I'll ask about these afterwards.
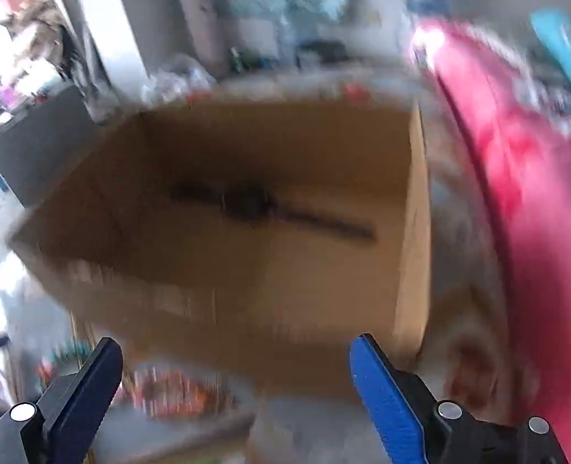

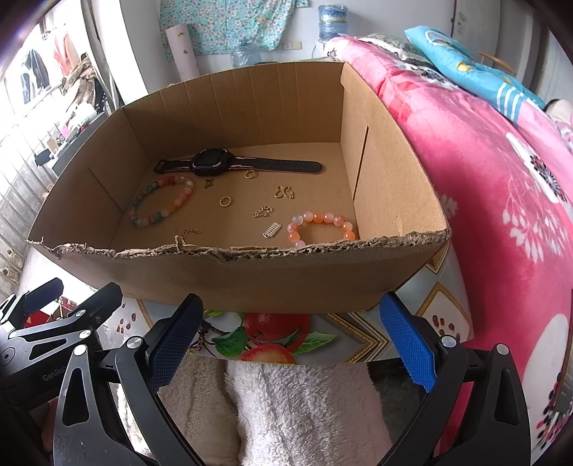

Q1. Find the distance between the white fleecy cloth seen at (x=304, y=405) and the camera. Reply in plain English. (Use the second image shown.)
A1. It's roughly 0.146 m from the lens.

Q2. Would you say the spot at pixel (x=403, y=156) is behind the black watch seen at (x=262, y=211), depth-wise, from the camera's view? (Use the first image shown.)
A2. No

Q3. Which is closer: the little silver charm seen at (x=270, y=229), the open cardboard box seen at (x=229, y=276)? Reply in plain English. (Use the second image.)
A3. The open cardboard box sits closer.

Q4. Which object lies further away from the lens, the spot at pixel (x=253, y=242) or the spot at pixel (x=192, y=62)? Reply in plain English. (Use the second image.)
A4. It's the spot at pixel (x=192, y=62).

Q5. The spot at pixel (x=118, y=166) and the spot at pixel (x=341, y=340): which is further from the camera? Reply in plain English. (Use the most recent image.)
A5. The spot at pixel (x=118, y=166) sits farther back.

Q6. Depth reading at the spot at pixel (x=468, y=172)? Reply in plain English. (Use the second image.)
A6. 0.210 m.

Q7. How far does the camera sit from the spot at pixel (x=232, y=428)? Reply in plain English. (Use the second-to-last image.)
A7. 0.210 m or so.

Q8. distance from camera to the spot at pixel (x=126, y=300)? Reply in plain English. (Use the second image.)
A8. Depth: 0.170 m.

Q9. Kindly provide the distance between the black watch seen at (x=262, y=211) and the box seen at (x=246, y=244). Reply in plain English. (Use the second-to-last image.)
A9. 0.041 m or so.

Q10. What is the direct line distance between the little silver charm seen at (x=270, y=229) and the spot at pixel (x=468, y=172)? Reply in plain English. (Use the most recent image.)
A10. Roughly 0.261 m in a straight line.

